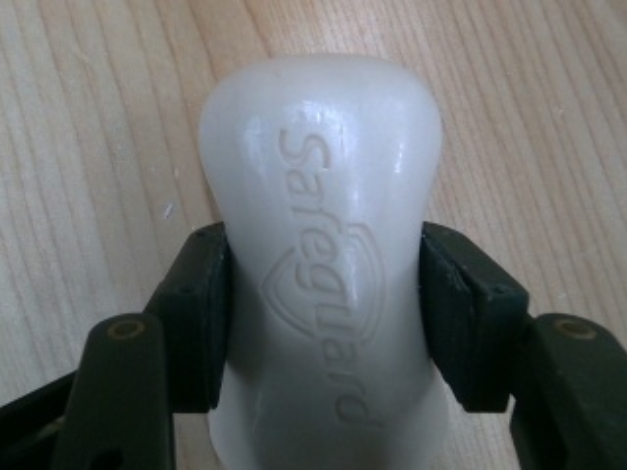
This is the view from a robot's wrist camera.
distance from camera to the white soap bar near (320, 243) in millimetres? Somewhere near 78 mm.
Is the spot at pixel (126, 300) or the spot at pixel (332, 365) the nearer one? The spot at pixel (332, 365) is closest.
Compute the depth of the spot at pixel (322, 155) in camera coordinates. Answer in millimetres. Maybe 76 mm.
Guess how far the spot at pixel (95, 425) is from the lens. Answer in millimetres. It's roughly 47 mm from the lens.
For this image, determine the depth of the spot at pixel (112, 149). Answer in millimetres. 106 mm or so.
